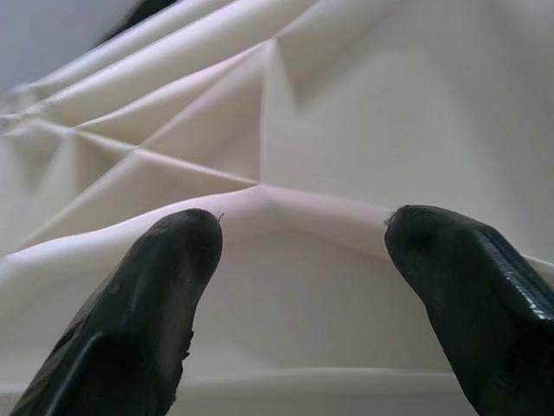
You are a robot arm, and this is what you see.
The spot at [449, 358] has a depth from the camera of 2.9in.
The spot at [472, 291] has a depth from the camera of 2.6in.
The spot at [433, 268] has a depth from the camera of 3.1in.
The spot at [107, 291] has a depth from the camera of 2.4in.
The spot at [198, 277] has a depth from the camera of 3.4in.
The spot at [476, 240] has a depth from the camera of 2.7in.
